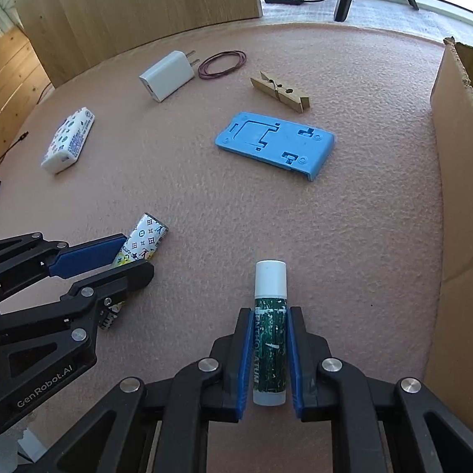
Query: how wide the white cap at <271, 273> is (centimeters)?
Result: 1.5
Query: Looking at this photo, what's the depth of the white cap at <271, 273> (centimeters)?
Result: 12.4
